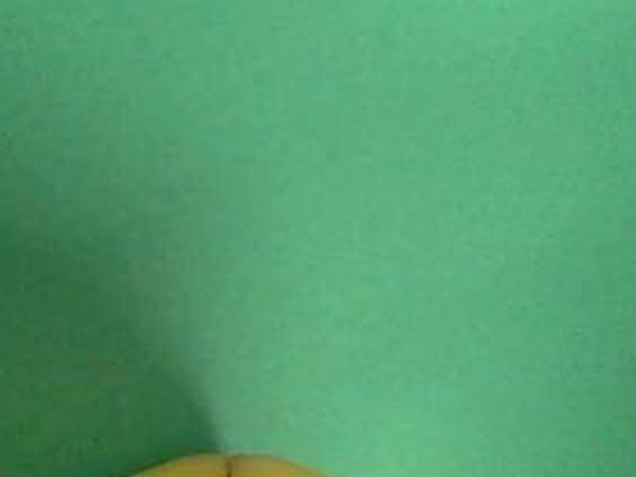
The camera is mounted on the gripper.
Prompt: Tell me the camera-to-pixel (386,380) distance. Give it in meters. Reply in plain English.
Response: It's roughly 0.109 meters from the lens.

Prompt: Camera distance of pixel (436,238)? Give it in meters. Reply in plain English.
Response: Roughly 0.110 meters.

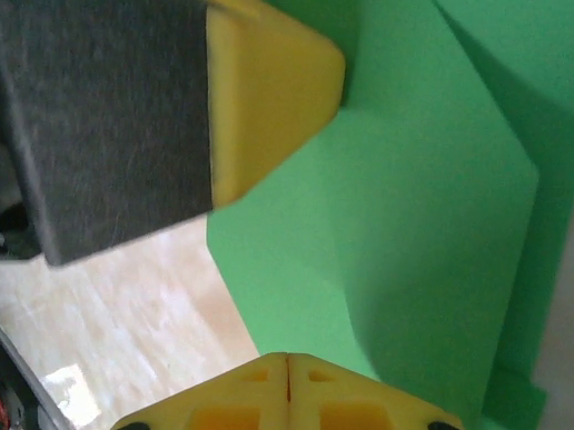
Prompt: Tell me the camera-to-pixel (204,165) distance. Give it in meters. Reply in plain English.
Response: It's roughly 0.077 meters from the lens.

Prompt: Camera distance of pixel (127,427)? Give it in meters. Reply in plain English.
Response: Roughly 0.063 meters.

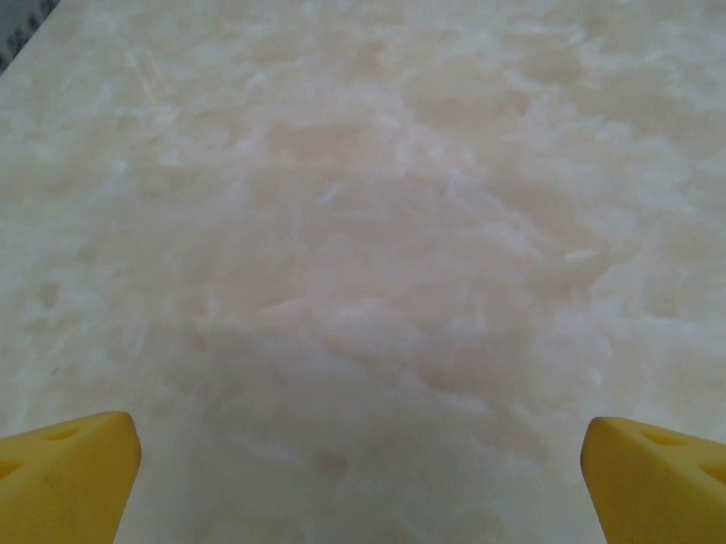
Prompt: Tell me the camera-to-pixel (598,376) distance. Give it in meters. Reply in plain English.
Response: It's roughly 0.167 meters from the lens.

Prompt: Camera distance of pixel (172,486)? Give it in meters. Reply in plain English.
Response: Roughly 0.154 meters.

